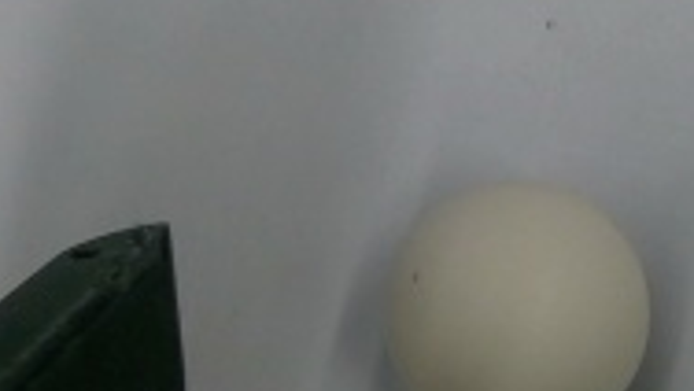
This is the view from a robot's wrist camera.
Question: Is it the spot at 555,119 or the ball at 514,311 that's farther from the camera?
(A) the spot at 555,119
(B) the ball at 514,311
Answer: (A)

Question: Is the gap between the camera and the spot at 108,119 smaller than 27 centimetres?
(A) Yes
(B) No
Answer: (A)

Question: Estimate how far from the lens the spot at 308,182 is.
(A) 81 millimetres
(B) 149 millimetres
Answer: (B)

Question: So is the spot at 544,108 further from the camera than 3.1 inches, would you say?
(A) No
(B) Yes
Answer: (B)

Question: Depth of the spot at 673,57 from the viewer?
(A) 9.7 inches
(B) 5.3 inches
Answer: (B)

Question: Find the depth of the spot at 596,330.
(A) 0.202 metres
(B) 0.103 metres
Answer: (B)

